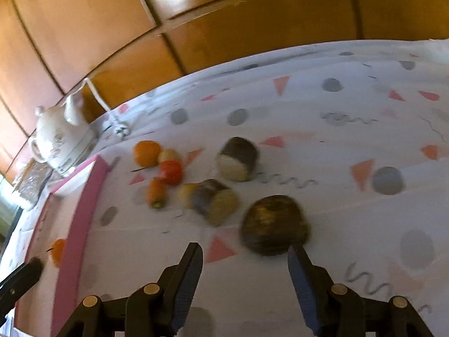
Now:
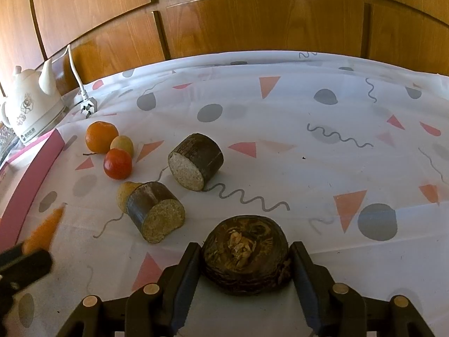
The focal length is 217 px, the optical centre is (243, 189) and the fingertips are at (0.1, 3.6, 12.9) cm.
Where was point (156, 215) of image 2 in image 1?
[217, 204]
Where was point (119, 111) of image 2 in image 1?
[155, 128]
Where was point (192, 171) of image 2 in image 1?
[238, 166]
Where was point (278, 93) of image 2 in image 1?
[292, 90]
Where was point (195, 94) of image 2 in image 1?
[220, 103]
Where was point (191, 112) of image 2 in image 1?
[221, 119]
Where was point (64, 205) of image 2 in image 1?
[127, 215]
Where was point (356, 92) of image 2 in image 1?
[358, 76]
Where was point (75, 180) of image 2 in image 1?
[132, 193]
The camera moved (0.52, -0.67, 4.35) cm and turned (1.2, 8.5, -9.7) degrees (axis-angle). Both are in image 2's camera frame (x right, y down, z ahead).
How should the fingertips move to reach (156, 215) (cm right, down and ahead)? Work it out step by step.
Same point in image 1: (217, 204)
Lens distortion: too large to triangulate
Depth by eye: about 11.9 cm
Right of the camera: about -5.1 cm
Down from the camera: about 1.5 cm
From the fingertips = (right, down, depth) - fingertips = (-5.1, 1.5, 11.9) - (0.1, 3.6, 12.9) = (-5.2, -2.1, -1.0) cm
Between the fingers? no
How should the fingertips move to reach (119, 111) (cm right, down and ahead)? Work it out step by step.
Same point in image 1: (155, 128)
Lens distortion: too large to triangulate
Depth by eye: about 26.0 cm
Right of the camera: about -18.0 cm
Down from the camera: about -11.3 cm
From the fingertips = (right, down, depth) - fingertips = (-18.0, -11.3, 26.0) - (0.1, 3.6, 12.9) = (-18.1, -14.9, 13.1) cm
Between the fingers? no
